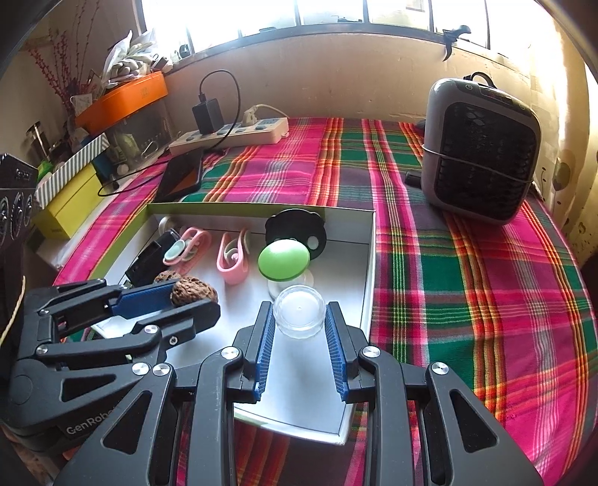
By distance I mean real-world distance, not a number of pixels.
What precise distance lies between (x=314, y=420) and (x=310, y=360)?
38 millimetres

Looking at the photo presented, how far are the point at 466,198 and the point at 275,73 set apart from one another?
0.458m

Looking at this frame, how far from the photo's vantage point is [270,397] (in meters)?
0.116

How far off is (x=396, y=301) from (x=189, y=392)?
0.449 ft

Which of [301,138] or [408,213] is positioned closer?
[408,213]

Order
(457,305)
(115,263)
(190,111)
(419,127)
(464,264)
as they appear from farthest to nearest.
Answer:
(190,111), (419,127), (115,263), (464,264), (457,305)

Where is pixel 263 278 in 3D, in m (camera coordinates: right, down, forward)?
(-0.026, 0.021, 0.175)

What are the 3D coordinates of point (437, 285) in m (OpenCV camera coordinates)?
(0.105, 0.026, 0.149)

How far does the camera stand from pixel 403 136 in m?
0.335

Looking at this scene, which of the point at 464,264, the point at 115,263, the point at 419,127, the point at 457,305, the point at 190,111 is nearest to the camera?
the point at 457,305

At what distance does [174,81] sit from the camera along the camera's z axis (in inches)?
16.49

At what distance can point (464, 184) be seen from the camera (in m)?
0.161

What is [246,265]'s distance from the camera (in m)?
0.179

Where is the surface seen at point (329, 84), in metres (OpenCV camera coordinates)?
(0.069, -0.353, 0.391)

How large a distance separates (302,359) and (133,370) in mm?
97

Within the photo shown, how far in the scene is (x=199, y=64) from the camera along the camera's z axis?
15.29 inches

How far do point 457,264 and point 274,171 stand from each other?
0.763 feet

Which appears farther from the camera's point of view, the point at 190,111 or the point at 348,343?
the point at 190,111

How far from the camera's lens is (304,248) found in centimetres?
14.8

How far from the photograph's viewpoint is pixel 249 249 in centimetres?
19.5

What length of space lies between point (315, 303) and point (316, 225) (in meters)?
0.070

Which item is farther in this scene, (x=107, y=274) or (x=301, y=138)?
(x=301, y=138)

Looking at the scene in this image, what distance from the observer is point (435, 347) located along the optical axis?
12.0 cm
